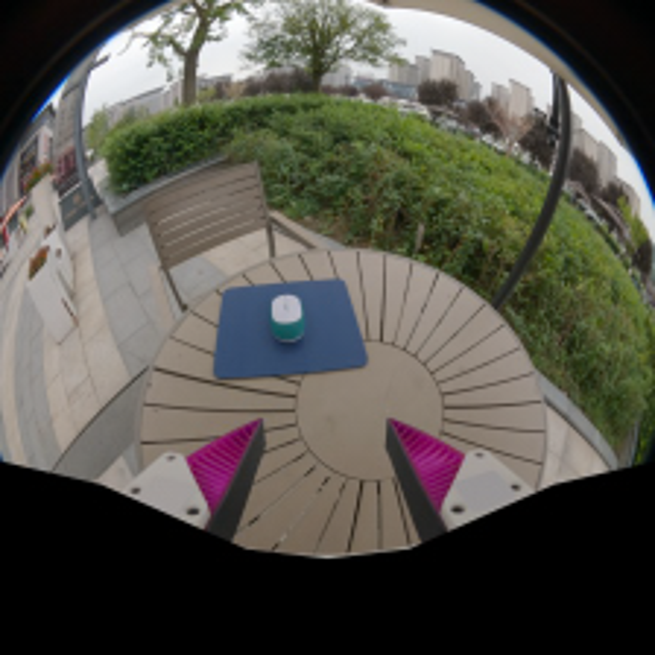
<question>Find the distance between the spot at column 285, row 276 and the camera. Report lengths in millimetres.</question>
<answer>approx. 542 mm</answer>
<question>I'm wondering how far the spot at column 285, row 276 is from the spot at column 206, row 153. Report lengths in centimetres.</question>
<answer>approx. 305.7 cm</answer>
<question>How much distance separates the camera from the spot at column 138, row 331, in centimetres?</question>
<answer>approx. 127.3 cm</answer>
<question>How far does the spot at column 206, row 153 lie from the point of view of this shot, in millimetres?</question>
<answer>approx. 2339 mm</answer>
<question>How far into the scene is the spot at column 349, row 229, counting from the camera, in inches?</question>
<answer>approx. 76.5 in</answer>
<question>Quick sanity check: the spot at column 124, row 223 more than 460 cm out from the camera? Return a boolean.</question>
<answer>false</answer>
